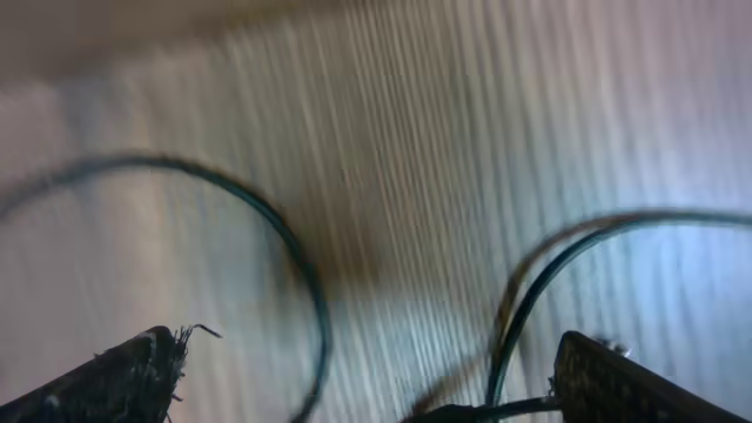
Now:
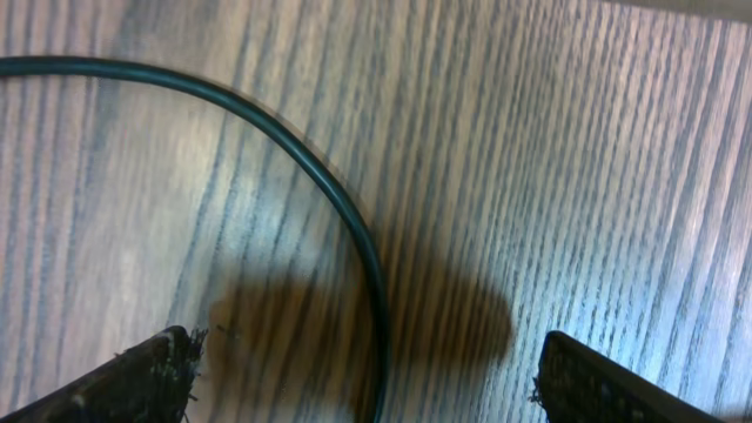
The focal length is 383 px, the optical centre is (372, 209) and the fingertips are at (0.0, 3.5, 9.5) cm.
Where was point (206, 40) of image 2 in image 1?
[128, 129]
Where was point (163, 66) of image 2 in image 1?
[108, 155]
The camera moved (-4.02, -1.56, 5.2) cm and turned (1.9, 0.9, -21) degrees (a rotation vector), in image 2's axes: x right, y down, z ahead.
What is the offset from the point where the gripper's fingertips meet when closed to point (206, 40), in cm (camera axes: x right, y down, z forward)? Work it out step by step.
Match in image 1: (128, 129)
Lens distortion: small
Without the rotation = (128, 129) rotated by (-1.9, -0.9, 21) degrees = (165, 58)
Disparity in x = 165 - 206 = -41 px
Pixels from centre = 165 - 372 = -207 px
Depth = (focal length · move right - pixels from centre · move ahead) / disparity = (383 · (-4.02) - (-207) · 5.2) / (-41) = (-1539.66 - (-1076.4)) / (-41) = -463.26 / (-41) = 11.3 cm
Right of the camera = (x - centre x) · depth / focal length = (206 - 372) · 11.3 / 383 = -4.9 cm
Down from the camera = (y - centre y) · depth / focal length = (40 - 209) · 11.3 / 383 = -5.0 cm
From the fingertips = (right, down, depth) - fingertips = (-4.9, -5.0, 11.3) - (0.0, 3.5, 9.5) = (-4.9, -8.5, 1.8) cm
If I closed now, would that point be between the fingertips? no
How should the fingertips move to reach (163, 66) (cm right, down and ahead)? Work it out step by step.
Match in image 1: (108, 155)
Lens distortion: small, but the parallax is too slight for a reliable depth
Depth by eye ≈ 10.6 cm
Right of the camera = (x - centre x) · depth / focal length = (163 - 372) · 10.6 / 383 = -5.8 cm
Down from the camera = (y - centre y) · depth / focal length = (66 - 209) · 10.6 / 383 = -4.0 cm
From the fingertips = (right, down, depth) - fingertips = (-5.8, -4.0, 10.6) - (0.0, 3.5, 9.5) = (-5.8, -7.5, 1.1) cm
If I closed now, would that point be between the fingertips? no
